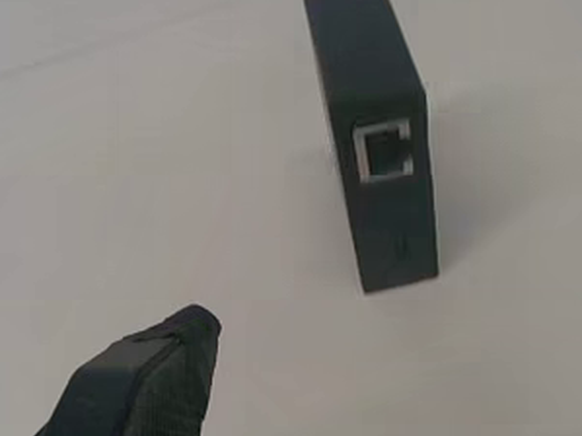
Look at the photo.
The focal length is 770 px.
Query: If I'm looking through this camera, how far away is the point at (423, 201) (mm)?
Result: 158 millimeters
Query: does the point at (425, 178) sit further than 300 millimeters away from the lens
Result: no
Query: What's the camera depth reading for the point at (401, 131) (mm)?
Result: 147 millimeters
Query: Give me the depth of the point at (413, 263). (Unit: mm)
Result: 170 millimeters
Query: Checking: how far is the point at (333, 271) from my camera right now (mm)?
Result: 183 millimeters
